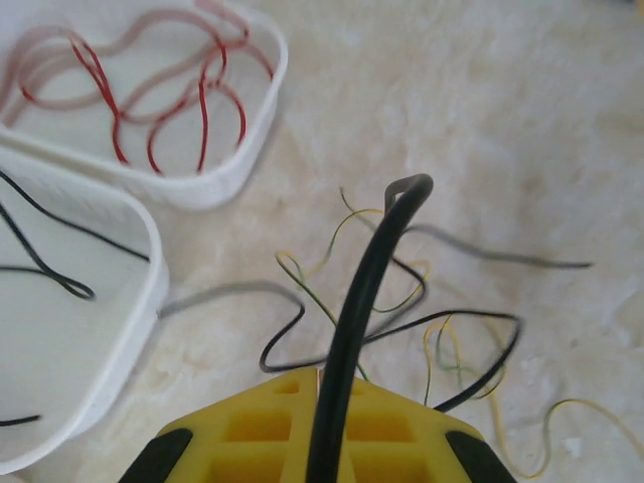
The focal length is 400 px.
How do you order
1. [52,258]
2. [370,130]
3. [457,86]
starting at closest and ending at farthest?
[52,258], [370,130], [457,86]

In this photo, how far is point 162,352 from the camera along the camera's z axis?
0.892 ft

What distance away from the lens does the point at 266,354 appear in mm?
275

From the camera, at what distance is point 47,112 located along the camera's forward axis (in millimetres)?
333

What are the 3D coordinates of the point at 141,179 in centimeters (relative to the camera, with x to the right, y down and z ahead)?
(-10.9, -4.1, 24.6)

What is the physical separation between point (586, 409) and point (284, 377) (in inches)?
11.16

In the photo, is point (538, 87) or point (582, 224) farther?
point (538, 87)

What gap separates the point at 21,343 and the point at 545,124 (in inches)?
18.11

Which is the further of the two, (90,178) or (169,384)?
(169,384)

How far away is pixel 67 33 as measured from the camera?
0.36 meters

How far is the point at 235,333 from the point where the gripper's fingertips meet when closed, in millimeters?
196

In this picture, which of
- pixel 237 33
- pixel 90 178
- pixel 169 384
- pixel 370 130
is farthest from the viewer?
pixel 370 130

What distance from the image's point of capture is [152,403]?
260 millimetres

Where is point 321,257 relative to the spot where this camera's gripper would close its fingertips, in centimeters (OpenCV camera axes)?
(0.4, -2.5, 21.0)

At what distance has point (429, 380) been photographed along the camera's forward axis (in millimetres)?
274

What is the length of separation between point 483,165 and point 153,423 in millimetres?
324

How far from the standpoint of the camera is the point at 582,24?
0.41 meters

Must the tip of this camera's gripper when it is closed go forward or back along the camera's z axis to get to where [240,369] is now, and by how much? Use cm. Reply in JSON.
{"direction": "forward", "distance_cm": 17.7}

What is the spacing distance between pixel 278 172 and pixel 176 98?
116 mm

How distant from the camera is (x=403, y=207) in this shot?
0.224ft

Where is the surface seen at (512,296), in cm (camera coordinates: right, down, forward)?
(15.0, 3.9, 30.0)

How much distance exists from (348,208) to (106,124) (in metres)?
0.22

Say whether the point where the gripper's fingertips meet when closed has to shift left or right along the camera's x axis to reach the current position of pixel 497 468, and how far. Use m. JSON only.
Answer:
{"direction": "right", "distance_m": 0.025}

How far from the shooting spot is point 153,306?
249 millimetres

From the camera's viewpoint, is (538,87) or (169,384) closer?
(169,384)

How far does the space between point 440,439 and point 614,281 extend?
32.8 centimetres

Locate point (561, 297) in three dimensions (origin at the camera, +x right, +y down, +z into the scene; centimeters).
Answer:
(19.0, 4.0, 30.2)
